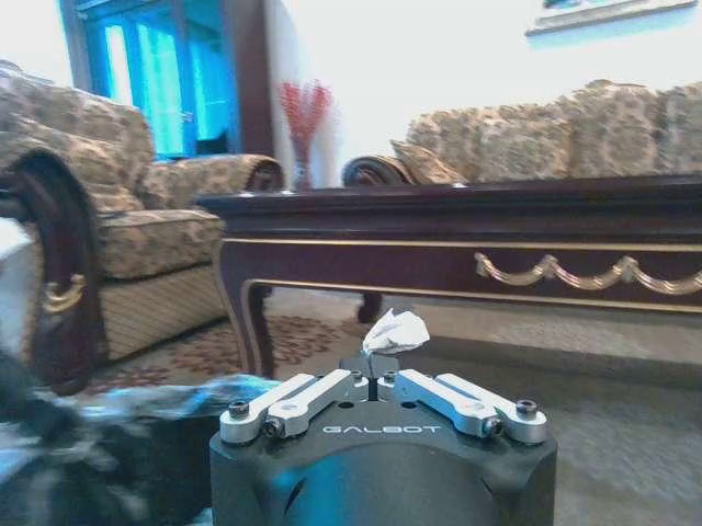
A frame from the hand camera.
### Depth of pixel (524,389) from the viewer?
Roughly 107.8 cm.

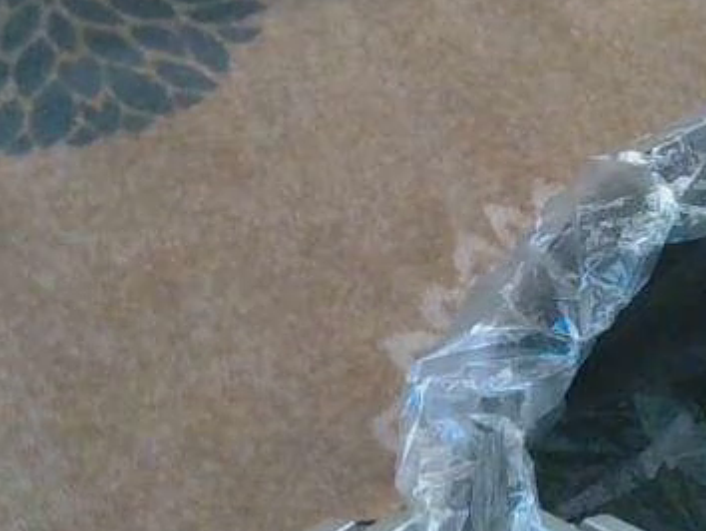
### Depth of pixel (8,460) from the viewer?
Roughly 46.6 cm.

